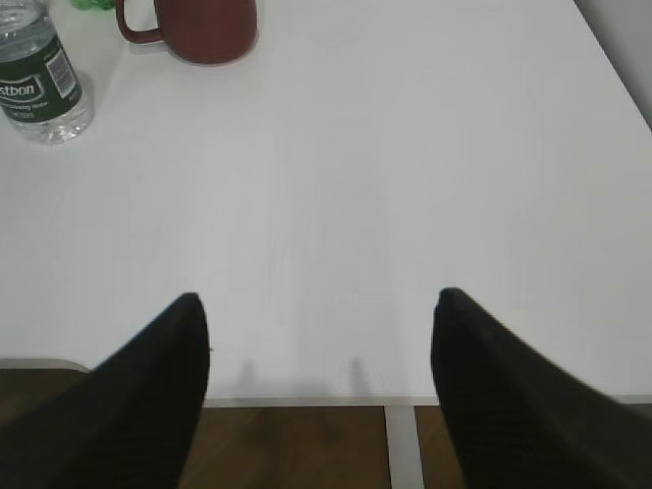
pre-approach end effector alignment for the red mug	8.6 centimeters to the left, 4.9 centimeters up
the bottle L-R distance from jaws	18.6 centimeters to the left
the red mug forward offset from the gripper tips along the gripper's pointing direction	33.4 centimeters
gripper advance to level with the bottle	25.6 centimeters
